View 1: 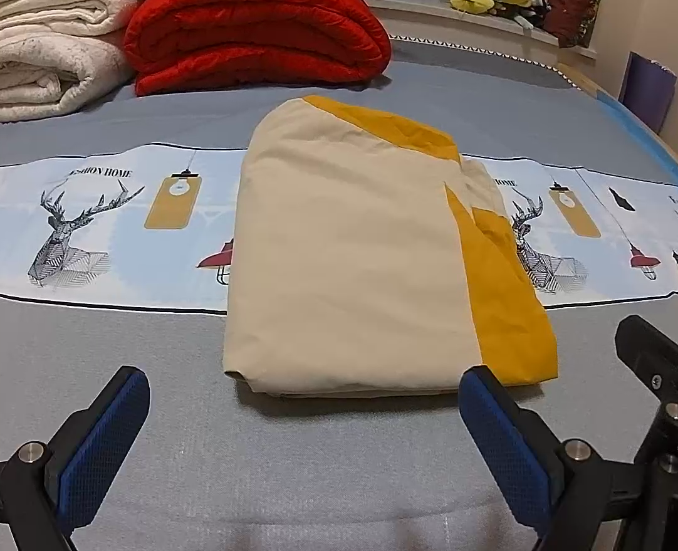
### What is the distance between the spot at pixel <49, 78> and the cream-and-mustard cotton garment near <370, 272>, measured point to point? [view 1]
They're about 84.2 centimeters apart.

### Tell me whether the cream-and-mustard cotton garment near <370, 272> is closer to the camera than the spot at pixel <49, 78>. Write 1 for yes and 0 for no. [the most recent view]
1

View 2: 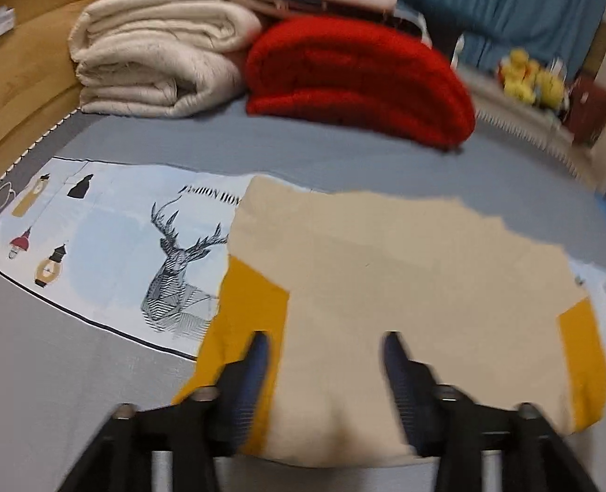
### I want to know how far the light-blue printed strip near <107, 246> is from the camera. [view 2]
Depth: 36.4 centimeters.

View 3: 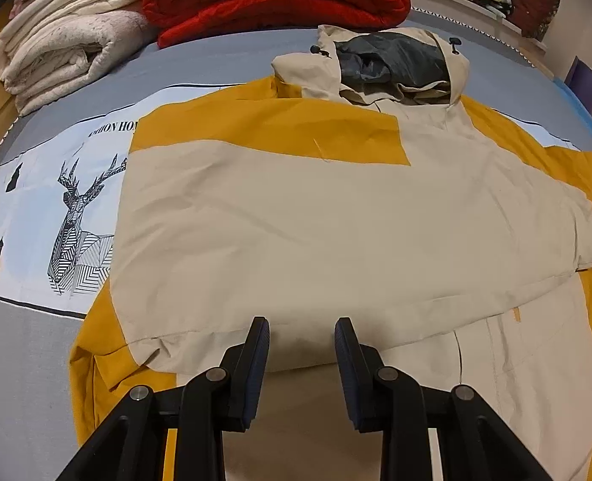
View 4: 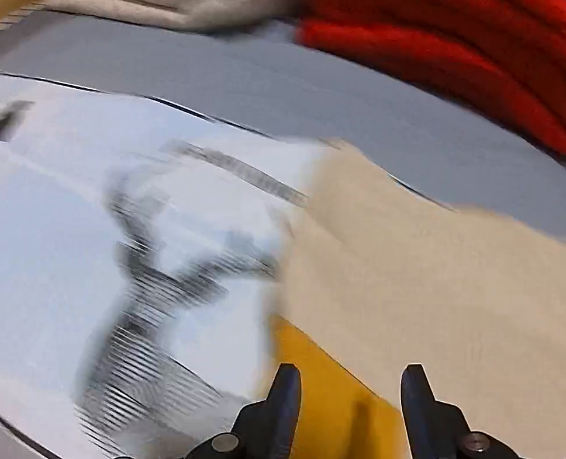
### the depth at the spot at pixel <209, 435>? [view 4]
I'd estimate 17.5 centimeters.

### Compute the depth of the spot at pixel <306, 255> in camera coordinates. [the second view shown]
Looks like 34.9 centimeters.

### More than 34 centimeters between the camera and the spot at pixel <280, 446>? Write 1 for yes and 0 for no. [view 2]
0

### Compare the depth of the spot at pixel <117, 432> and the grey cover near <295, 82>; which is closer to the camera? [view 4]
That's the spot at pixel <117, 432>.

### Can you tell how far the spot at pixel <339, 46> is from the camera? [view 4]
Around 47.9 centimeters.

